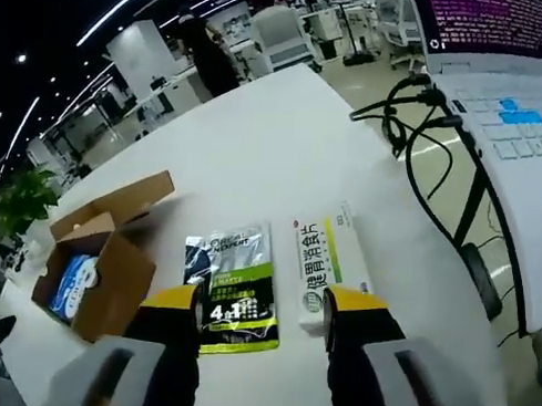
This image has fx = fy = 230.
Judging by eye, pixel (213, 341) is 20.2 centimeters from the camera.
Of pixel (185, 165) and pixel (232, 320), the one with the larger depth is pixel (185, 165).
The estimated depth of pixel (379, 278) from the camera is 19.0 centimeters.
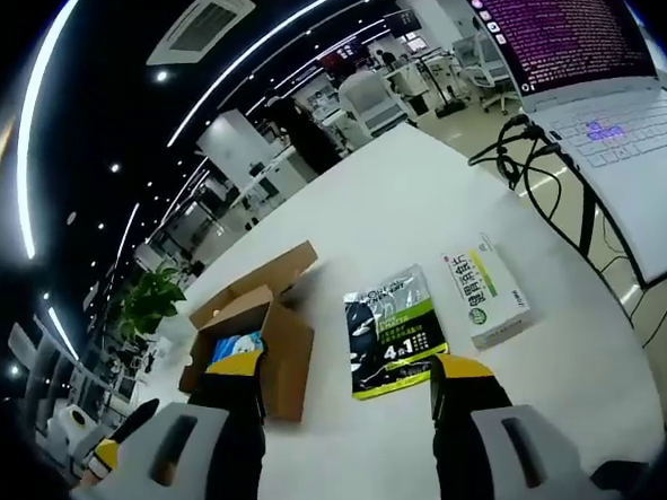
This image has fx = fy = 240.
Judging by eye, pixel (291, 141) is 253.2 centimeters from the camera.
Of pixel (307, 231) and pixel (191, 230), the one with the larger depth is pixel (191, 230).
The estimated depth of pixel (351, 305) from the camera is 33.8 centimeters.
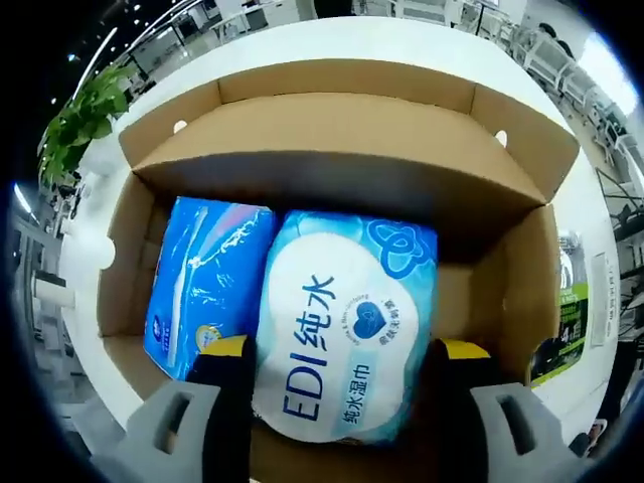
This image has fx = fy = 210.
Judging by eye, pixel (228, 207) is 12.1 centimeters from the camera.
Of pixel (235, 81) and pixel (186, 293), the one with the larger depth is pixel (235, 81).
The estimated depth of pixel (336, 71) from the camera is 17.7 centimeters.
